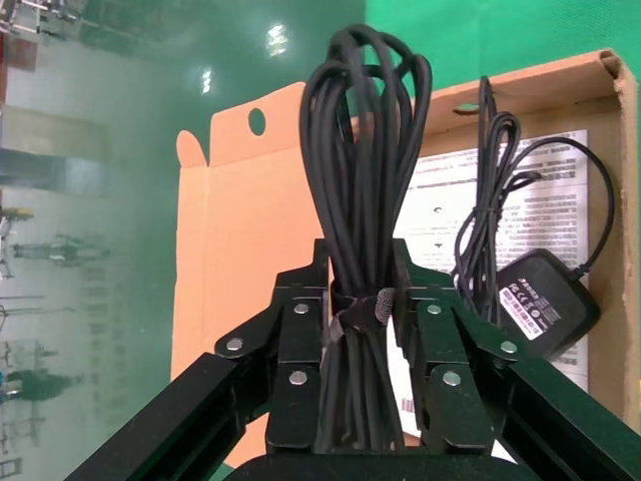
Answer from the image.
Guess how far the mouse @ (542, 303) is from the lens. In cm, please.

Approximately 23.0 centimeters

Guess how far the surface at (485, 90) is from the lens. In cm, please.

Approximately 22.1 centimeters

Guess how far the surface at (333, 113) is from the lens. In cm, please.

Approximately 14.5 centimeters

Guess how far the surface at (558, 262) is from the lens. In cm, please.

Approximately 22.8 centimeters

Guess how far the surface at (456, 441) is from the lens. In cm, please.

Approximately 7.6 centimeters

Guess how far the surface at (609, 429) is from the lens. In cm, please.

Approximately 8.1 centimeters

